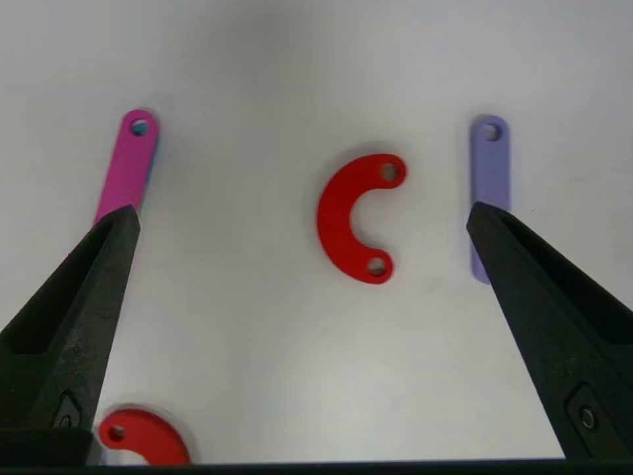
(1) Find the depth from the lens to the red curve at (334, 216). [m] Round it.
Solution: 0.23 m
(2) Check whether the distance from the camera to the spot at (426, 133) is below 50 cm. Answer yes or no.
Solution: Yes
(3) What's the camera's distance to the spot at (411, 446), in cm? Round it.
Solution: 24 cm
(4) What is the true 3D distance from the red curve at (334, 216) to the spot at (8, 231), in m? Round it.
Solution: 0.18 m
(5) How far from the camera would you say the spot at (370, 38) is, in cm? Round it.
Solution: 23 cm
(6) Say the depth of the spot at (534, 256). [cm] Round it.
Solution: 10 cm
